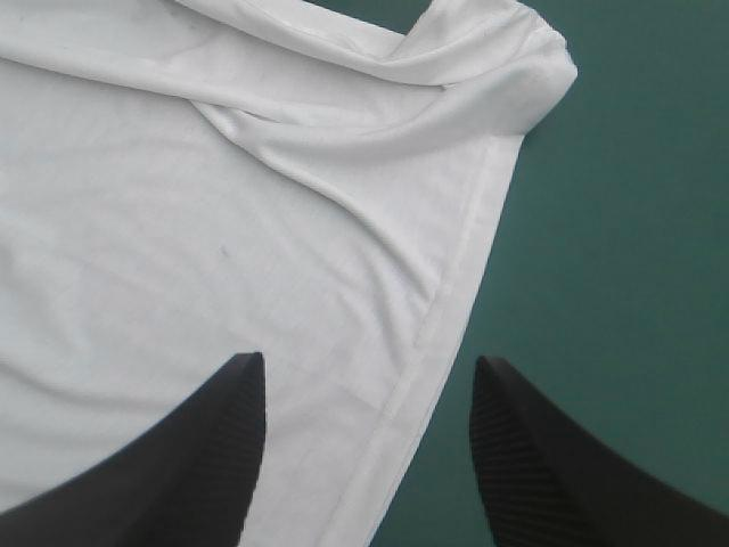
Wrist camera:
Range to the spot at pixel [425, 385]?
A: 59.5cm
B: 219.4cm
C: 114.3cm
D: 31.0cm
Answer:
D
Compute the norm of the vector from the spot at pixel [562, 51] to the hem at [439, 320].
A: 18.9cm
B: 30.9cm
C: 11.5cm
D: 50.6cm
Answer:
A
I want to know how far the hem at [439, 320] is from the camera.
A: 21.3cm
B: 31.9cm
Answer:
B
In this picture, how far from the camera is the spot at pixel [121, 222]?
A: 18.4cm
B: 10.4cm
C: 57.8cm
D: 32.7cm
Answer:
D
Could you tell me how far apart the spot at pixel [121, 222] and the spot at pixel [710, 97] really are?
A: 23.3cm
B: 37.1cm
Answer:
B
